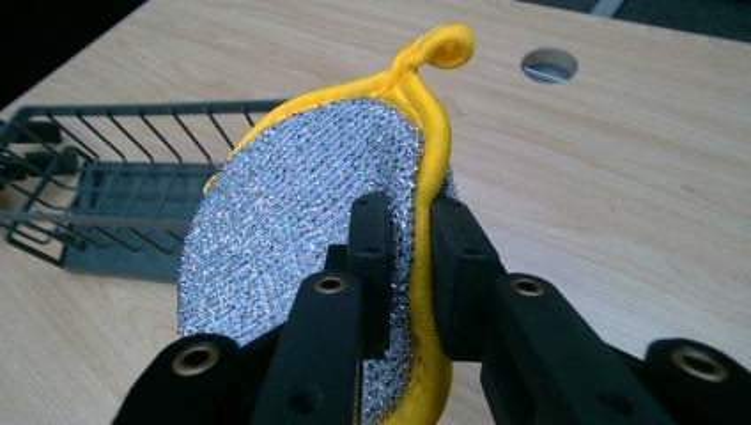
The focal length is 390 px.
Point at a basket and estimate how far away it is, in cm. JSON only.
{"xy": [108, 167], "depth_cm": 32.4}
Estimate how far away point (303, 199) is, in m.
0.109
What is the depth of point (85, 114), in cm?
27.4
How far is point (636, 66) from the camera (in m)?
0.339
